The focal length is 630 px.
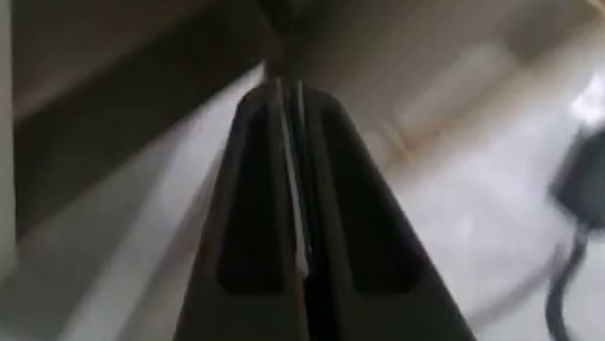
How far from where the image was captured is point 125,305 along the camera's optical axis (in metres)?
0.768

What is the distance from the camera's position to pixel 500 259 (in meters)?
1.048

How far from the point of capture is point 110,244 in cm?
78.6

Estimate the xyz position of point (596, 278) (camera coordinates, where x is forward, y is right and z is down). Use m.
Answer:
(1.118, 0.494, 0.181)

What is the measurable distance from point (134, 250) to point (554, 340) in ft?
2.192

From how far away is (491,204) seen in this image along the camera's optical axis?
107.9cm

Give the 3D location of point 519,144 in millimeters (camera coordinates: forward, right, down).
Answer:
(1159, 385, -48)

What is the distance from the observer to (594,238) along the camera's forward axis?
114.6cm

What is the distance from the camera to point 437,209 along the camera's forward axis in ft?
3.399

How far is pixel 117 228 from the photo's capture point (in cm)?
79.8

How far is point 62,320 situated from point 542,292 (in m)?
0.743

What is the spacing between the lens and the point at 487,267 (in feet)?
3.388

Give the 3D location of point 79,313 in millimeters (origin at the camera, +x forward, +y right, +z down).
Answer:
(739, -269, 171)

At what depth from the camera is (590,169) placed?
1.195 meters
